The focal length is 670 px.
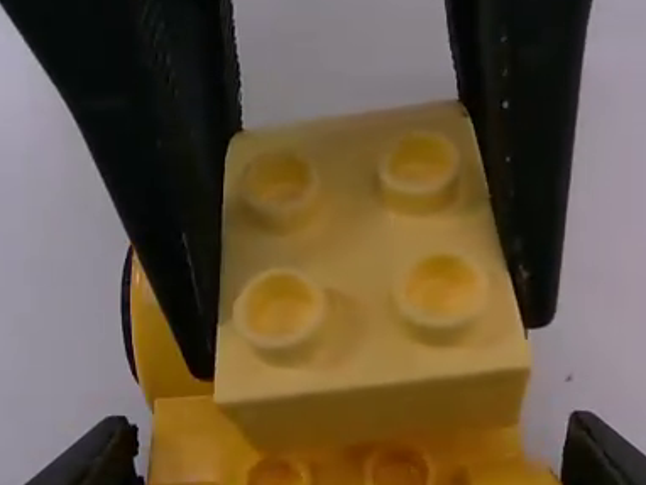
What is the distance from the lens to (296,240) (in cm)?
7.9

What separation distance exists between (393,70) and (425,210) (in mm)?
92

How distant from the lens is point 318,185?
0.262 feet

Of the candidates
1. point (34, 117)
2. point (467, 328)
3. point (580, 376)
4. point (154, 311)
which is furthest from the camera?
point (34, 117)

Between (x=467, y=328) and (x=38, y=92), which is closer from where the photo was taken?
(x=467, y=328)

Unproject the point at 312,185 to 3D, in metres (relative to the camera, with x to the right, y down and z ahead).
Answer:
(-0.001, -0.007, 0.080)

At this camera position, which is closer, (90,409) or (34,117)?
(90,409)

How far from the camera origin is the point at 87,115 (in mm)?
62

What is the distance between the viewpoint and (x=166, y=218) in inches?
2.63

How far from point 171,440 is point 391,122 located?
0.050 metres

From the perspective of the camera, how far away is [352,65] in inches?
6.41

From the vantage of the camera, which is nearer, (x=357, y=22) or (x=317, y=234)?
(x=317, y=234)

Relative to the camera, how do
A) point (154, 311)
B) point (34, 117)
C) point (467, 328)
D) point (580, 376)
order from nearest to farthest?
point (467, 328) → point (154, 311) → point (580, 376) → point (34, 117)

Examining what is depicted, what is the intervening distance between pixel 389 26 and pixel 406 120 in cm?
9.5

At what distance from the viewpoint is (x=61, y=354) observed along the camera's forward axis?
12.4 centimetres

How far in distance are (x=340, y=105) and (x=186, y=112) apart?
3.57 inches

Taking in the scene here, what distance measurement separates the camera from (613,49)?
0.526 ft

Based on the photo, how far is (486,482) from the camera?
0.259ft

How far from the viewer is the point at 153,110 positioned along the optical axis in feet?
0.203

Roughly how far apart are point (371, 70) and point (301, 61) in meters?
0.018

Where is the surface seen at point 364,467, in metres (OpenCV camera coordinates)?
(0.005, 0.028, 0.084)

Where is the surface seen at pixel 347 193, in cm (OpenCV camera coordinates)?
(0.3, -0.6, 8.1)

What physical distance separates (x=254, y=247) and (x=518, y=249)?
0.030 meters
